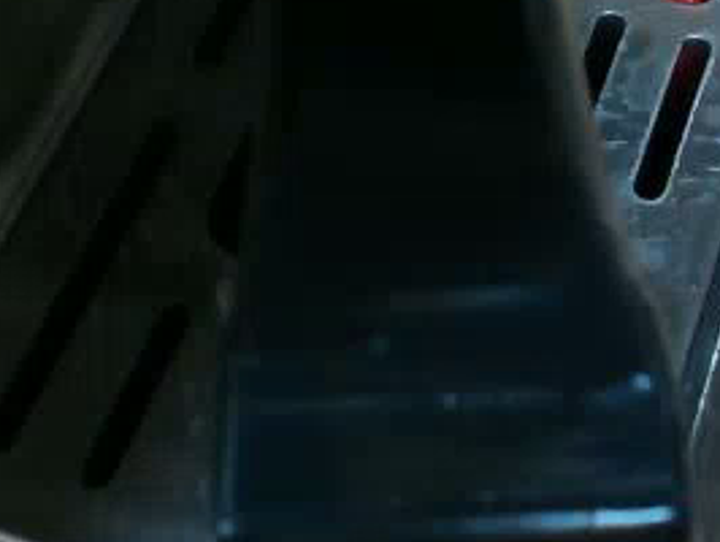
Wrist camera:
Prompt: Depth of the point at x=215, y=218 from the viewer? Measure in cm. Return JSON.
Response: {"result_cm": 26.8}

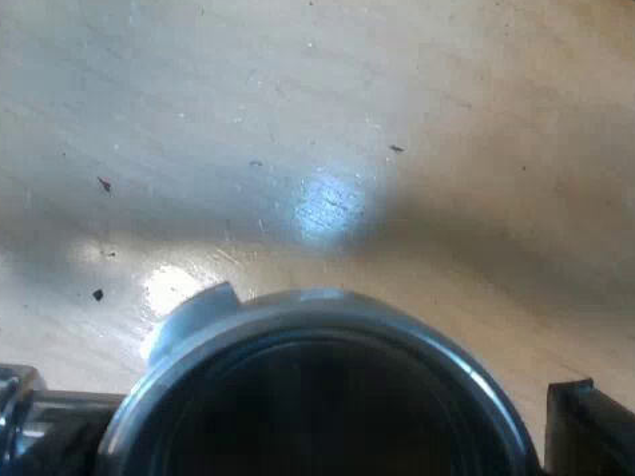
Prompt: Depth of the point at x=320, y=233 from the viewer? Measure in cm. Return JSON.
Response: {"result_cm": 27.4}

